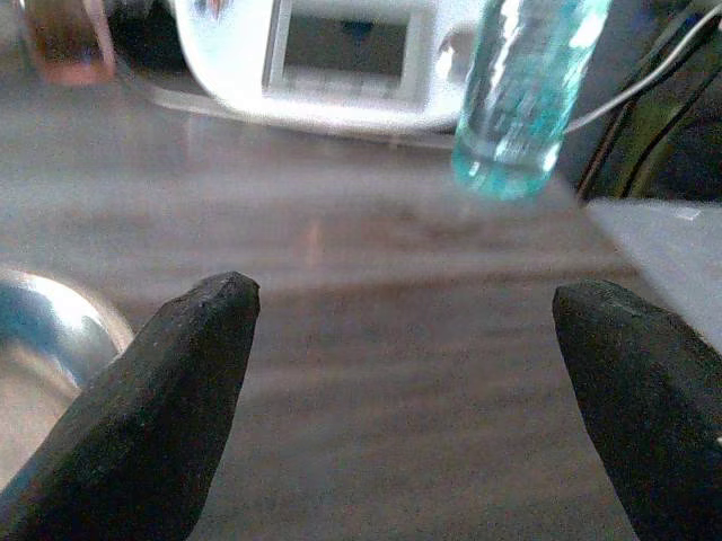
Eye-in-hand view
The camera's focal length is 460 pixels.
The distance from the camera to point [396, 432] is 0.130 metres.
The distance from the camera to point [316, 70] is 0.304 metres.
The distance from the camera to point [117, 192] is 0.222 metres.
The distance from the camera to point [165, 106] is 0.314 metres.
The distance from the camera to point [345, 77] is 0.303 metres.
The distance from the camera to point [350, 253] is 0.196 metres.
